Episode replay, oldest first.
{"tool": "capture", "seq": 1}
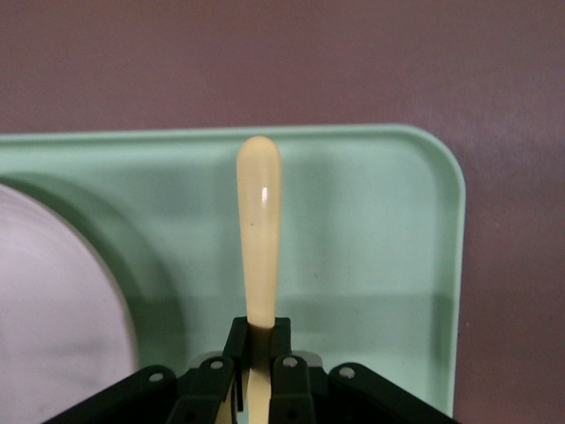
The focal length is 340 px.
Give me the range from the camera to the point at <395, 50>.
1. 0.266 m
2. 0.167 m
2. 0.167 m
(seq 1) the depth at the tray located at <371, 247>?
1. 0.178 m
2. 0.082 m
1. 0.178 m
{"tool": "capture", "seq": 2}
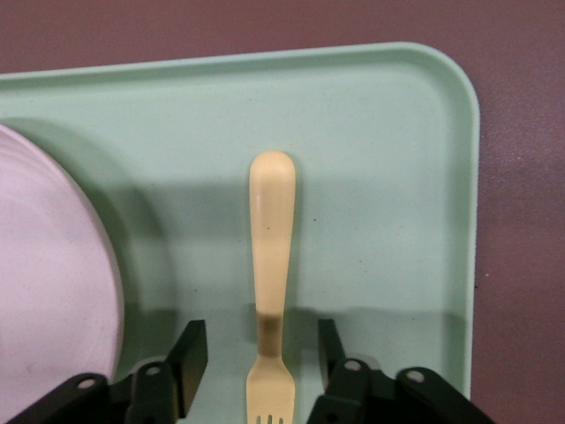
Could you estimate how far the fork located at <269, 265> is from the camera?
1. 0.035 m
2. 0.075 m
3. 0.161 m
3. 0.161 m
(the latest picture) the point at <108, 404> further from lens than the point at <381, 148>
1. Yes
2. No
2. No
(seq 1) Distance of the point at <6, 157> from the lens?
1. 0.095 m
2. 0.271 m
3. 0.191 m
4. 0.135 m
3. 0.191 m
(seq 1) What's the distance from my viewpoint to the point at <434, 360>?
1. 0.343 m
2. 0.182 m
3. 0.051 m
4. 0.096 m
2. 0.182 m
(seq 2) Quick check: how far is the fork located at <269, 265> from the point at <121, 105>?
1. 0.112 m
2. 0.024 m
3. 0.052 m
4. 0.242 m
1. 0.112 m
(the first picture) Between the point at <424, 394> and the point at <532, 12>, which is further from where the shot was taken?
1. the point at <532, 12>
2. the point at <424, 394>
2. the point at <424, 394>
